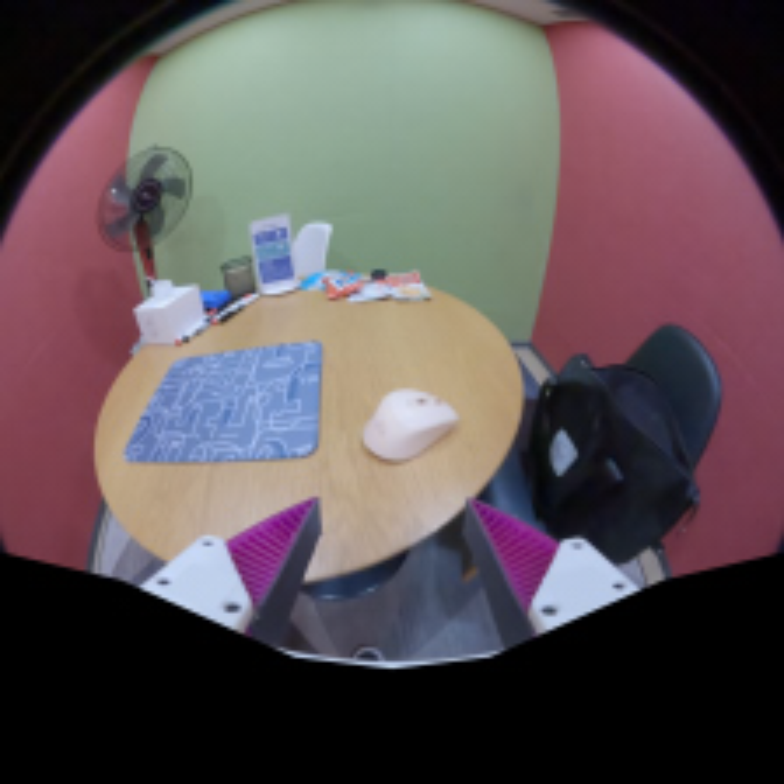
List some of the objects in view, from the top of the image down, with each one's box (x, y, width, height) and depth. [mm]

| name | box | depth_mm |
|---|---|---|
| colorful snack packet | [301, 270, 45, 20] | 756 |
| colorful snack packet | [326, 273, 38, 28] | 674 |
| white tissue box | [133, 280, 70, 63] | 494 |
| colorful snack packet | [392, 284, 38, 17] | 681 |
| colorful snack packet | [346, 284, 46, 17] | 679 |
| blue patterned mouse pad | [126, 343, 196, 119] | 400 |
| black backpack | [525, 354, 175, 210] | 383 |
| white computer mouse | [364, 388, 94, 74] | 316 |

